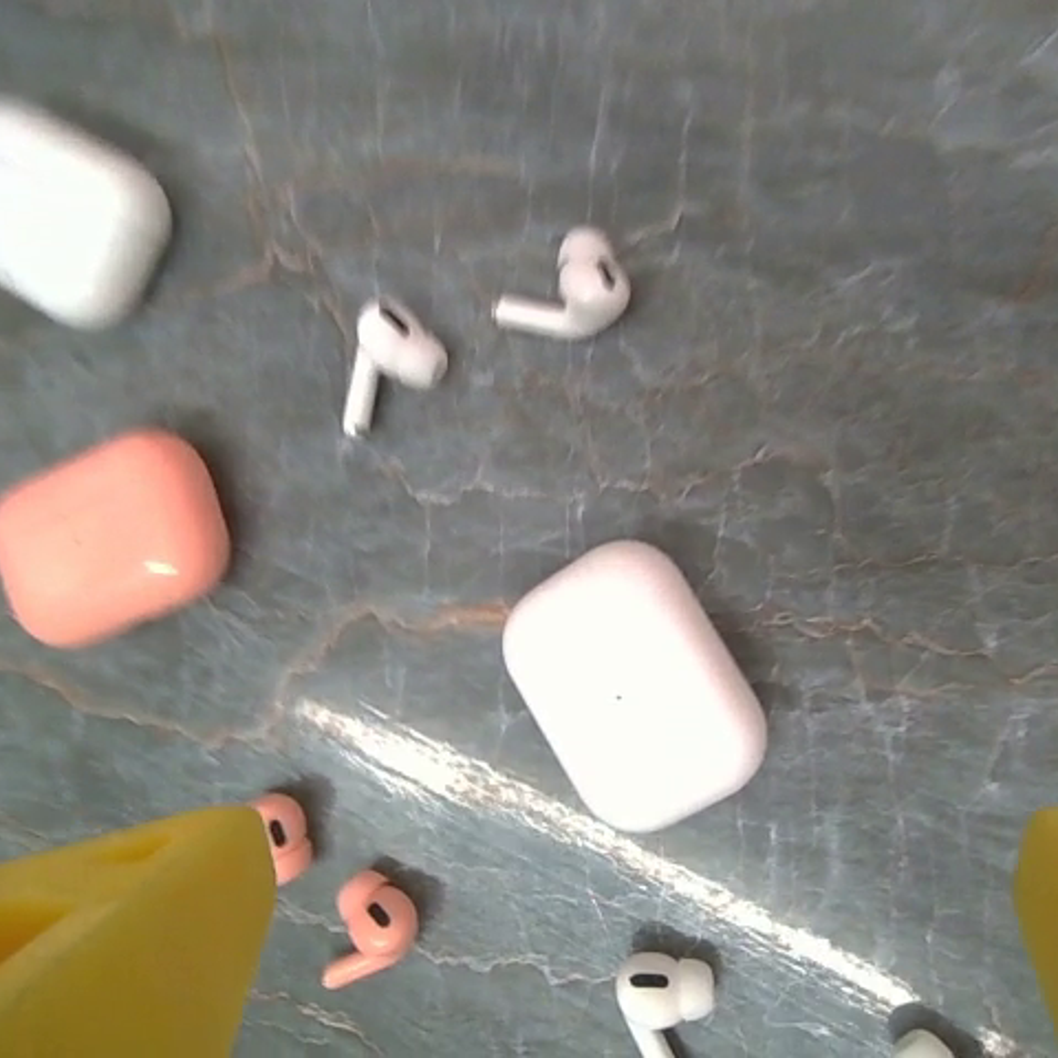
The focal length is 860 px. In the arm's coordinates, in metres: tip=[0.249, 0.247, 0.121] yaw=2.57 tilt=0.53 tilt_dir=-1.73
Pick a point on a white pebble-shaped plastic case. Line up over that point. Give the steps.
White pebble-shaped plastic case: at (633, 684)
Spot straight below the gripper: (738, 704)
Error right in the image ≈ -0.022 m
Error up in the image ≈ 0.004 m
Image right, in the arm's axes = (cos(yaw), sin(yaw)) = (cos(2.57), sin(2.57)) = (-0.841, 0.541)
Image up, in the arm's axes = (-sin(yaw), cos(yaw)) = (-0.541, -0.841)
Move = error right * image right + error up * image up = -0.022 * (-0.841, 0.541) + 0.004 * (-0.541, -0.841) = (0.016, -0.015) m
New position = tip + move = (0.249, 0.247) + (0.016, -0.015) = (0.265, 0.232) m
Distance to move = sqrt(0.016^2 + (-0.015)^2) = 0.022 m
Lined up to begin with (within 0.02 m)? 0.022 >= 0.02, so no
